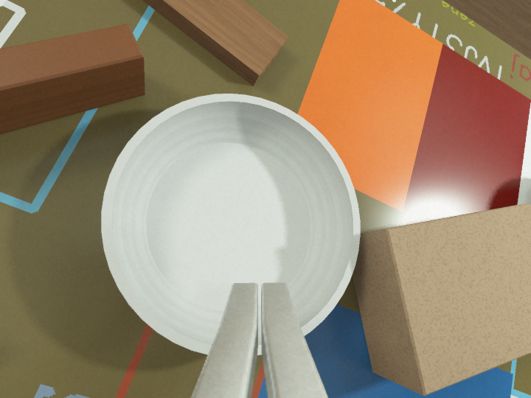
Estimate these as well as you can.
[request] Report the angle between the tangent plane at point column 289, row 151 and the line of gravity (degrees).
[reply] 43
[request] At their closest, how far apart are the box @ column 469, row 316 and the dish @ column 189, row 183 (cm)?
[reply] 0.5
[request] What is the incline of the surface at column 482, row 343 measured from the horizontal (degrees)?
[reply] 0
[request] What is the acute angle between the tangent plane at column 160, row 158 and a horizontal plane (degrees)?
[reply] 45
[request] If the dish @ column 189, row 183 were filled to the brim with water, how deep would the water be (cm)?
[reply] 2.1
